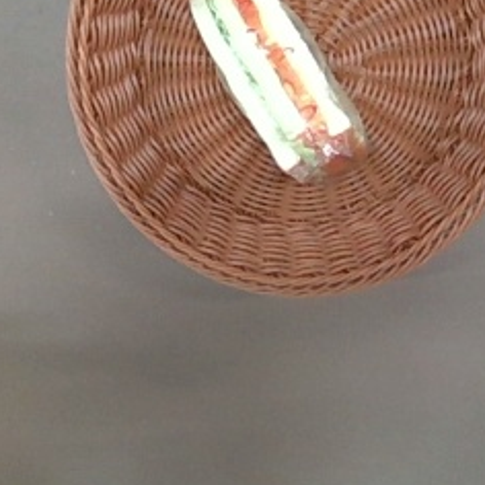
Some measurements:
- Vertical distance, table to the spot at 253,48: 8.5 cm.
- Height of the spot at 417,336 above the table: 0.0 cm.
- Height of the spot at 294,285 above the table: 5.4 cm.
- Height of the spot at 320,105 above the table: 11.9 cm.
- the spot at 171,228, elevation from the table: 4.8 cm.
